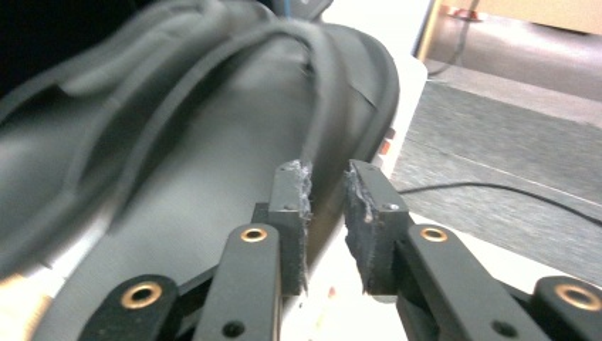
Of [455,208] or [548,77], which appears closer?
[455,208]

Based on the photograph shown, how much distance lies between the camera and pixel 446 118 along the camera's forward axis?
1.30m

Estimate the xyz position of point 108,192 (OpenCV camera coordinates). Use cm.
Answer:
(-11.3, 1.3, 18.1)

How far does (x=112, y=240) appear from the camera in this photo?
0.17 metres

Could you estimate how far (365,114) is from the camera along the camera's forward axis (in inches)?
7.56

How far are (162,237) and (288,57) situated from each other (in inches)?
5.69

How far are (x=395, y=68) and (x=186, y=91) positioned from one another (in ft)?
0.46

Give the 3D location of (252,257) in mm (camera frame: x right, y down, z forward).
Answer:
(-10, 18, 63)

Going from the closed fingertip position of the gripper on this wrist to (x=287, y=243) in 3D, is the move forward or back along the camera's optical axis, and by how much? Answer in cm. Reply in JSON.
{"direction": "back", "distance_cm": 3.4}

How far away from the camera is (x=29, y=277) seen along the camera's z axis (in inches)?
6.47

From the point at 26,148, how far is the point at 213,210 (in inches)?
5.31

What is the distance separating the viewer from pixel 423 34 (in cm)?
135.8

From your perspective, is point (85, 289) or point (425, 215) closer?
point (85, 289)

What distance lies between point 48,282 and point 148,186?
0.227ft

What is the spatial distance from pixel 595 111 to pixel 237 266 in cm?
176.2

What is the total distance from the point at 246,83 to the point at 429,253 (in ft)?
0.59

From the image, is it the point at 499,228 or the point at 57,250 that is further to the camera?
the point at 499,228

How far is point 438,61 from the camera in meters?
1.51

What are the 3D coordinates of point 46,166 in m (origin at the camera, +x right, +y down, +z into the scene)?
(-0.164, -0.002, 0.198)

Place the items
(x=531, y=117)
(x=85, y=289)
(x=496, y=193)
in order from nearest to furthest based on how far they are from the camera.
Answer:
(x=85, y=289) < (x=496, y=193) < (x=531, y=117)

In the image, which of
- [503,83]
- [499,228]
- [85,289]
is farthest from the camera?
[503,83]

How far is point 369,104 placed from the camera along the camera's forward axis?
0.644 ft

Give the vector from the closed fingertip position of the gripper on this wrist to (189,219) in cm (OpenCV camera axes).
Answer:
(-7.1, 2.1, 6.1)

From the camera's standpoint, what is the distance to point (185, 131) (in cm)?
19.8

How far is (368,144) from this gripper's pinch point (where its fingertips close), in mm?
81

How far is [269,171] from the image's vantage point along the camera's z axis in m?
0.19

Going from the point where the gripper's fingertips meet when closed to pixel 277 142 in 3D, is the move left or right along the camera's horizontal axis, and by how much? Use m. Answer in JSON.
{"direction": "left", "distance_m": 0.023}
